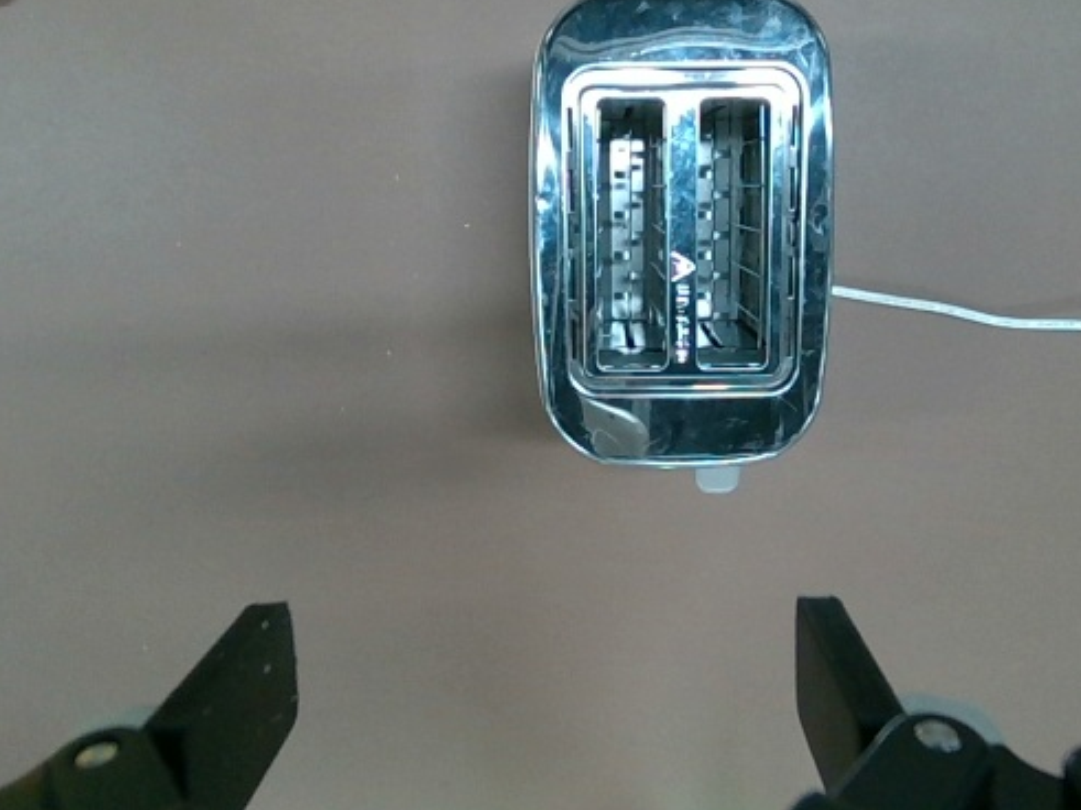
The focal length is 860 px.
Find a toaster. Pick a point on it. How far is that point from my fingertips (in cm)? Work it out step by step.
Where the fingertips would meet: pixel (545, 615), depth ~ 16.4 cm
Toaster: pixel (681, 247), depth ~ 44.5 cm
Ahead = object depth - fingertip depth = 44.5 - 16.4 = 28.1 cm
Right of the fingertips ~ 5.2 cm
Down from the fingertips ~ -9.0 cm
Distance = sqrt(ahead**2 + right**2 + down**2) = sqrt(28.1**2 + 5.2**2 + (-9.0)**2) = 30.0 cm
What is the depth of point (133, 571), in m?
0.65
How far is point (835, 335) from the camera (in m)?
0.62
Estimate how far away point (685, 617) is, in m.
0.65
